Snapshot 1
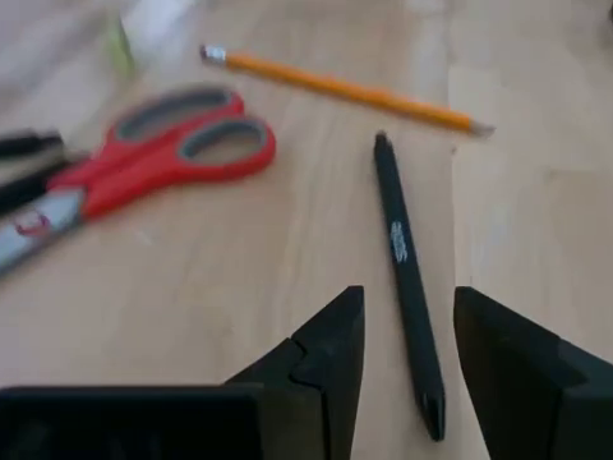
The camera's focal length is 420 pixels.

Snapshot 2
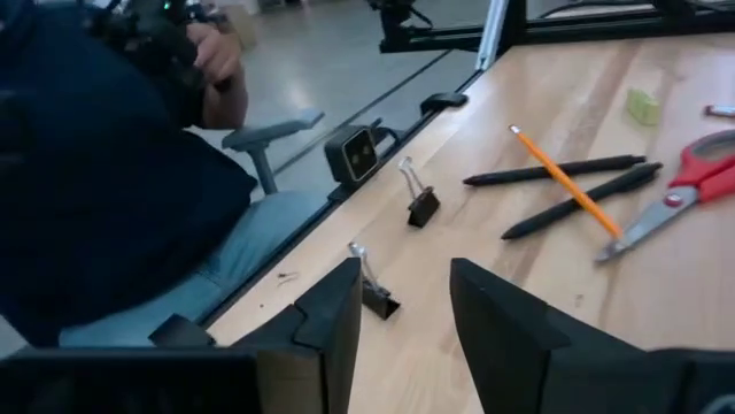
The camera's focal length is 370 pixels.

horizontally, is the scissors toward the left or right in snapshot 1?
left
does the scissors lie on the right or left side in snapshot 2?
right
